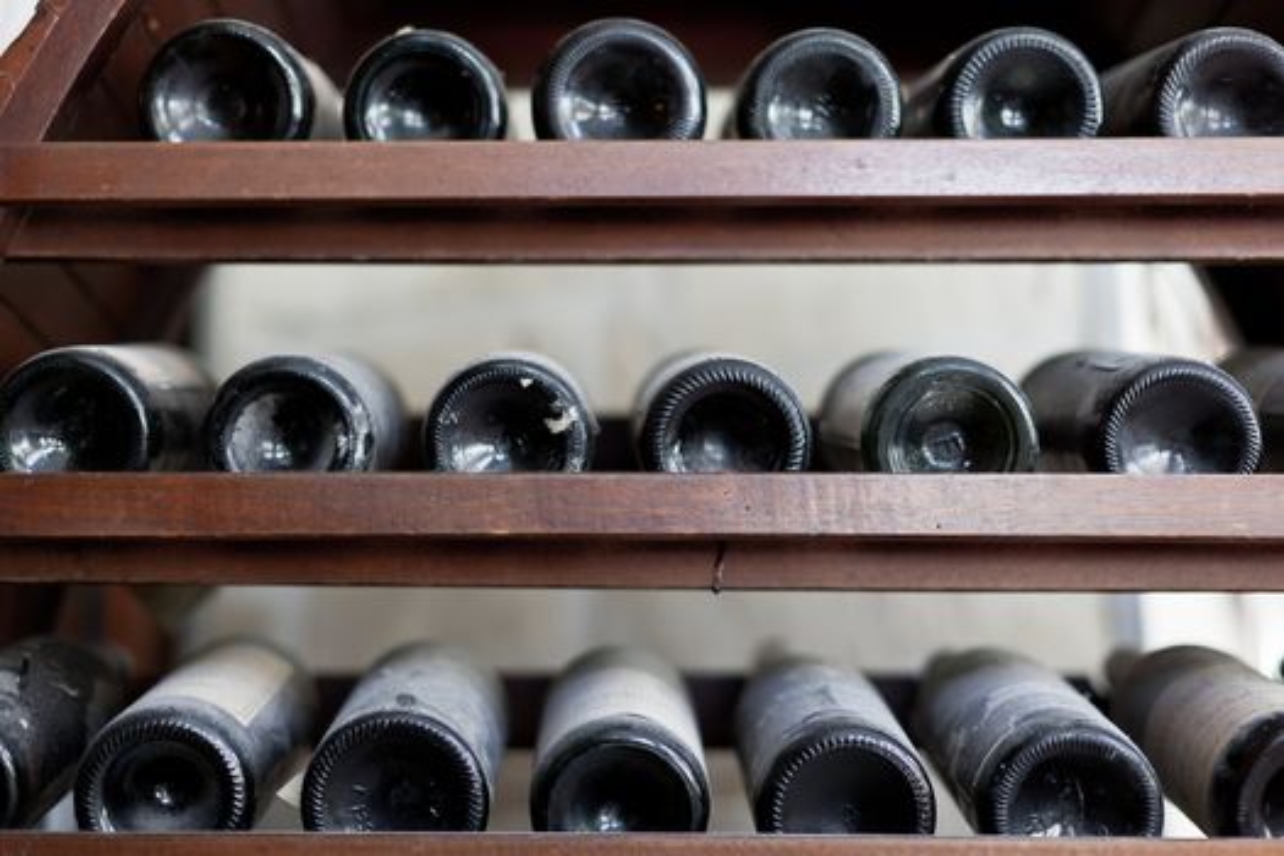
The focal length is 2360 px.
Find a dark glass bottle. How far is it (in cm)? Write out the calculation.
Position in the image: (1033, 752)
Edge pixels: (923, 686), (1160, 830)
Size in pixels = sqrt((1160 - 923)^2 + (830 - 686)^2) = 277 px
Real size ≈ 12.5 cm
Depth = focal length * real size / size in pixels = 2360 * 12.5 / 277 = 106.5 cm
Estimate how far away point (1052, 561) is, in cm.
106.4
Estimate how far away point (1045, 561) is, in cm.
106.4
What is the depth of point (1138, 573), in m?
1.06
